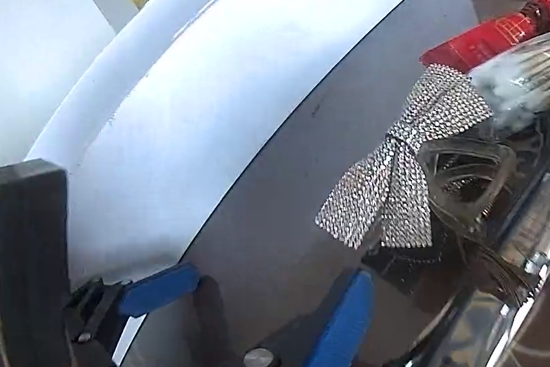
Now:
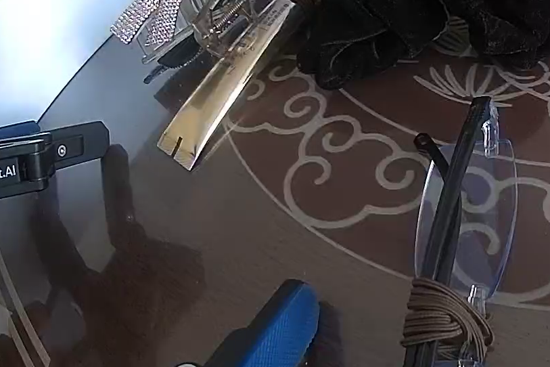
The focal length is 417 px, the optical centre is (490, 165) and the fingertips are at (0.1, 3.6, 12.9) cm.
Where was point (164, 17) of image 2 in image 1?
[404, 215]
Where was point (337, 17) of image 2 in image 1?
out of view
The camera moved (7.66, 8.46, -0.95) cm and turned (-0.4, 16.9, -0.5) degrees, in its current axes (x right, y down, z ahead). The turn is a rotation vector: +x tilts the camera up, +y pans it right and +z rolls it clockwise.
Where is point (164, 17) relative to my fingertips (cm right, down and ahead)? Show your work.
In image 1: (404, 215)
Lens distortion: too large to triangulate
Estimated depth ≈ 14.0 cm
Right of the camera ≈ -15.1 cm
Down from the camera ≈ -6.9 cm
From the fingertips = (right, down, depth) − fingertips = (-15.1, -6.9, 14.0) − (0.1, 3.6, 12.9) = (-15.2, -10.5, 1.1) cm
Would closing now pinch that exact spot? no
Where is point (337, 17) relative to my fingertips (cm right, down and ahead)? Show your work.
In image 1: out of view, so can't triangulate
Estimated depth ≈ 14.5 cm
Right of the camera ≈ -5.9 cm
Down from the camera ≈ -5.7 cm
From the fingertips = (right, down, depth) − fingertips = (-5.9, -5.7, 14.5) − (0.1, 3.6, 12.9) = (-6.0, -9.3, 1.6) cm
Would closing now pinch that exact spot? no
